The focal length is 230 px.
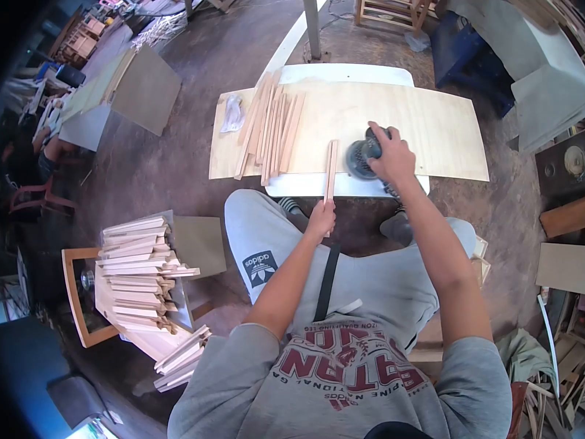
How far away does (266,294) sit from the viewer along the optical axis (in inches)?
16.56

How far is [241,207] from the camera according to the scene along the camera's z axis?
571 mm

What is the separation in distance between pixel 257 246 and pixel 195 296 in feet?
2.81

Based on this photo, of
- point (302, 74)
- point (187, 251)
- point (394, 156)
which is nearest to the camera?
point (394, 156)

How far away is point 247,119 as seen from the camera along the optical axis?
0.68m

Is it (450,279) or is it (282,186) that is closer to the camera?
(450,279)

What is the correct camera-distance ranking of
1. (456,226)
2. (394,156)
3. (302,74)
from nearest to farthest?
(394,156) → (456,226) → (302,74)

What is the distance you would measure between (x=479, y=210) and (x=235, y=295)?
4.776ft

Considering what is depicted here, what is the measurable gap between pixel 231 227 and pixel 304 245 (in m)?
0.20

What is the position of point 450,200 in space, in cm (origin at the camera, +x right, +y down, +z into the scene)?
(82.2, -10.9, 96.6)

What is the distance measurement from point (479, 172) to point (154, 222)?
1.12m

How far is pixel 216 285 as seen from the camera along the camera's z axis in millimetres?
1161

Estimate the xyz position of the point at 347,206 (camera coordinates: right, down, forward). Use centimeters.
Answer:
(26.0, -6.5, 104.6)

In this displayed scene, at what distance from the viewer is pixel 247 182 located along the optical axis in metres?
1.18

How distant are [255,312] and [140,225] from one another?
0.57m

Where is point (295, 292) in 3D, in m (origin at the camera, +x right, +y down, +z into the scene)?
(0.004, 0.150, 0.450)

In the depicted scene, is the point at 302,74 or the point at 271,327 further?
the point at 302,74

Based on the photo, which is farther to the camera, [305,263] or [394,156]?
[305,263]

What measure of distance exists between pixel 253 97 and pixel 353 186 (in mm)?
465

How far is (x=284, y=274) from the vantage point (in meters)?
0.45

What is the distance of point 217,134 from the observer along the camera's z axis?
0.70 metres

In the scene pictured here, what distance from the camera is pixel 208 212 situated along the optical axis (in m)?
1.19

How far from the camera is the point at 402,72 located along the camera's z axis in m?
0.62
